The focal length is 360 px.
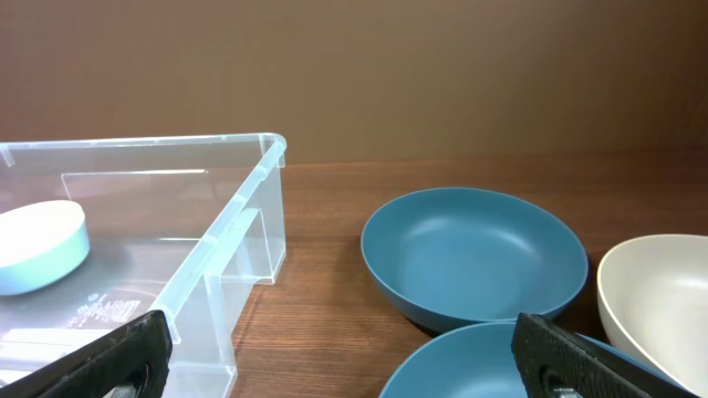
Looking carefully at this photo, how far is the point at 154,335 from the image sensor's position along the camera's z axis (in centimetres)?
8.6

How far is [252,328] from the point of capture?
323mm

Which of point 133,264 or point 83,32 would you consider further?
point 83,32

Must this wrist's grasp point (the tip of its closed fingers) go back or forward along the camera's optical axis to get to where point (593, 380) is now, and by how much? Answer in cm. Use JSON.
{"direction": "back", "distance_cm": 2.8}

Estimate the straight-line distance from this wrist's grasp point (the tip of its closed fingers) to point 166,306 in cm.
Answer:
12.1

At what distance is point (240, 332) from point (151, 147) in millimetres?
222

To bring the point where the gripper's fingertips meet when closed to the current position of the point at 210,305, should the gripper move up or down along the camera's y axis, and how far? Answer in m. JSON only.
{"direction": "down", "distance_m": 0.035}

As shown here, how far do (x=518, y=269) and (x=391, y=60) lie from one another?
0.349m

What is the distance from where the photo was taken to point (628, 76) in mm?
533

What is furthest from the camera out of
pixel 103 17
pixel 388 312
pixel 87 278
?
pixel 103 17

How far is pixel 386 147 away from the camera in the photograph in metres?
0.611

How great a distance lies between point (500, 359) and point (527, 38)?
0.459m

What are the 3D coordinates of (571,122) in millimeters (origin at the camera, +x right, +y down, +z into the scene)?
(354, -121, 572)

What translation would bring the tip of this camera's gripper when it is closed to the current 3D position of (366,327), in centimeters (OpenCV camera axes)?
(1.4, 8.0, 22.1)

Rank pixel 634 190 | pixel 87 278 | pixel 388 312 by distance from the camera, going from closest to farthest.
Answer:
1. pixel 388 312
2. pixel 87 278
3. pixel 634 190

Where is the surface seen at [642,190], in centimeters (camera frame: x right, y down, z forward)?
(39.5, -0.9, 48.1)

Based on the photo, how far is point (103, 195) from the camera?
0.426 meters

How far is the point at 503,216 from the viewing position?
0.403 metres

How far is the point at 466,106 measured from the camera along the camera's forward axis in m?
0.569

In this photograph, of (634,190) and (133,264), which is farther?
(634,190)

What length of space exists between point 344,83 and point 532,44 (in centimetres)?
28.1

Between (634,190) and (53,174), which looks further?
(634,190)

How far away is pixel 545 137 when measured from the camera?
1.927ft

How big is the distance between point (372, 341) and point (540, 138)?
46.5 centimetres

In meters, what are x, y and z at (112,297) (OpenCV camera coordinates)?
(-0.245, 0.103, 0.365)

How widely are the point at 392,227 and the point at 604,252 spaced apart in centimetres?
22.8

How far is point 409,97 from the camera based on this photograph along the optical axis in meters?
0.567
